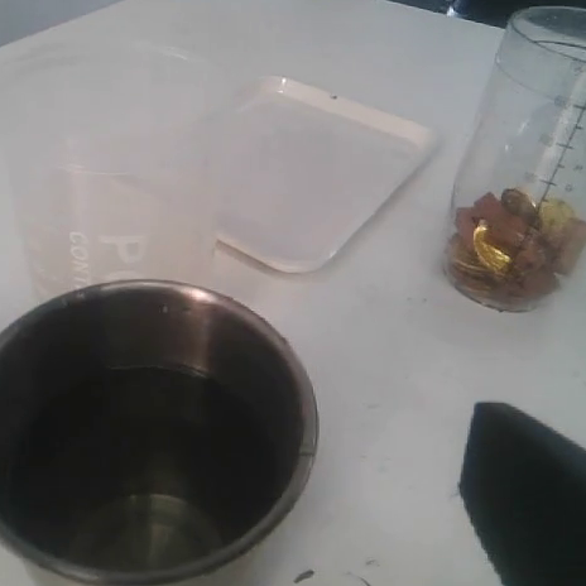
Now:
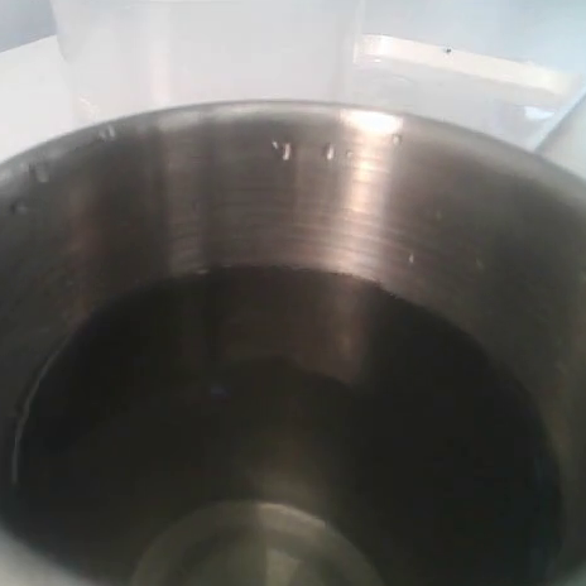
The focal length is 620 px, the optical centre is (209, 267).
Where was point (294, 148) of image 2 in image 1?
[169, 307]
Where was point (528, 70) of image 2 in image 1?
[396, 122]
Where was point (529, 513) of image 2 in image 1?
on the gripper
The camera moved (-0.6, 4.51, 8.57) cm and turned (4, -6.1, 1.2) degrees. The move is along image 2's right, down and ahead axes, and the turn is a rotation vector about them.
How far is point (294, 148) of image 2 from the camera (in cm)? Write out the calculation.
Match in image 1: (169, 307)
Lens distortion: small
Without the rotation = (169, 307) rotated by (-4, 6.1, -1.2) degrees = (236, 351)
Parallax in y = 351 - 148 = 203 px
Pixels from centre = 351 - 267 = 84 px
Depth = (focal length · move down - pixels from centre · move ahead) / parallax = (620 · 4.51 - 84 · 8.57) / 203 = (2796.2 - 719.88) / 203 = 2076.32 / 203 = 10.2 cm
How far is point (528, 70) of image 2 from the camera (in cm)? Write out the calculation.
Match in image 1: (396, 122)
Lens distortion: small
Without the rotation = (396, 122) rotated by (-4, 6.1, -1.2) degrees = (465, 158)
Parallax in y = 158 - 70 = 88 px
Pixels from centre = 158 - 267 = -109 px
Depth = (focal length · move down - pixels from centre · move ahead) / parallax = (620 · 4.51 - (-109) · 8.57) / 88 = (2796.2 - (-934.13)) / 88 = 3730.33 / 88 = 42.4 cm
